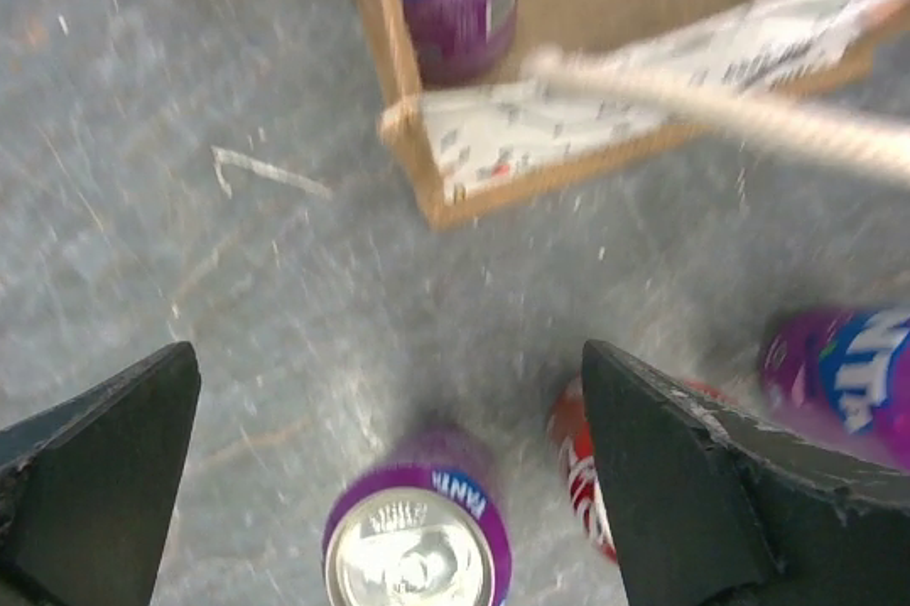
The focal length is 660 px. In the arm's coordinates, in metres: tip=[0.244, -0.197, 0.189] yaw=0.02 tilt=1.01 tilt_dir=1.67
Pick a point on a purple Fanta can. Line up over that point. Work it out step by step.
Purple Fanta can: at (843, 370)
Spot straight below the gripper: (438, 357)
Gap right in the image ≈ 0.145 m
Gap up in the image ≈ -0.006 m
Image right, in the arm's axes = (cos(yaw), sin(yaw)) = (cos(0.02), sin(0.02)) = (1.000, 0.020)
Image up, in the arm's axes = (-sin(yaw), cos(yaw)) = (-0.020, 1.000)
Move = gap right · image right + gap up · image up = 0.145 · (1.000, 0.020) + (-0.006) · (-0.020, 1.000) = (0.145, -0.003) m
New position = tip + move = (0.244, -0.197) + (0.145, -0.003) = (0.389, -0.200) m
Length of the move = √(0.145² + (-0.003)²) = 0.145 m
Already lined up (within 0.02 m)? 0.145 ≥ 0.02, so no
